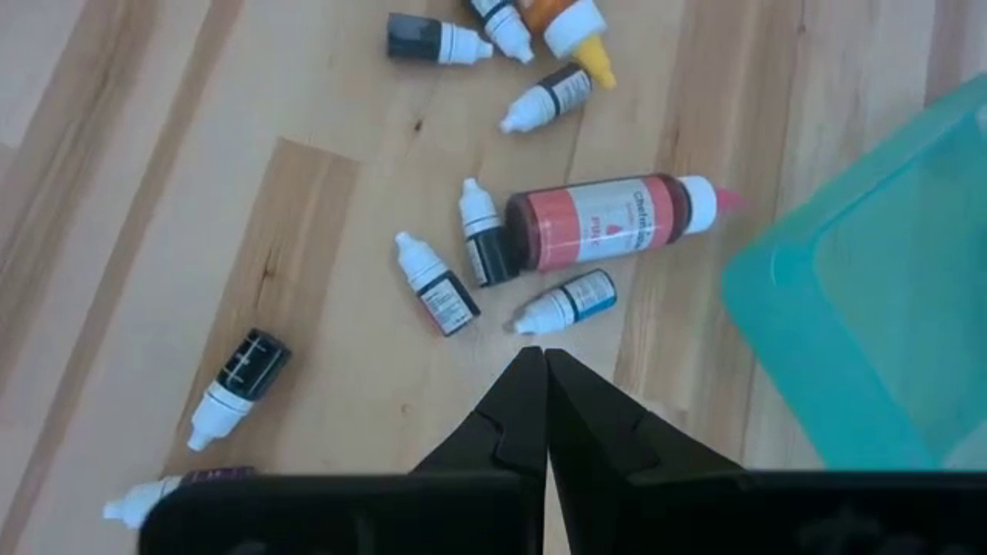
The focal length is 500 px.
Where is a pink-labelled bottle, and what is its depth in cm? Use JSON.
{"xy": [583, 222], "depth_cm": 21.2}
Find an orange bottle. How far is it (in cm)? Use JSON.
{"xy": [563, 25], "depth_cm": 23.2}
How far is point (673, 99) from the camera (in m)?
0.271
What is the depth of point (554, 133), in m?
0.251
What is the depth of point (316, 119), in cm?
22.4
